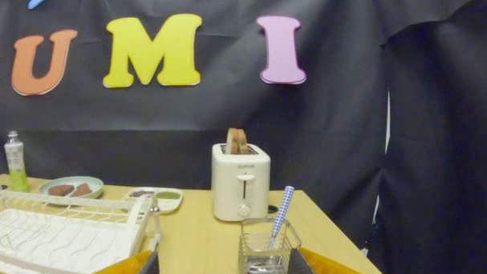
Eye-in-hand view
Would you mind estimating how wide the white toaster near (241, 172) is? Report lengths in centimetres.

Around 12.5 cm, I'd say.

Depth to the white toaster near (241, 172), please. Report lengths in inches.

Estimated at 21.1 in.

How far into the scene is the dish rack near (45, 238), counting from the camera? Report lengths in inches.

Somewhere near 14.9 in.

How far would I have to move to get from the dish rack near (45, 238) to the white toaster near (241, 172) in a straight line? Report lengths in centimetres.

Around 43.2 cm, point to point.

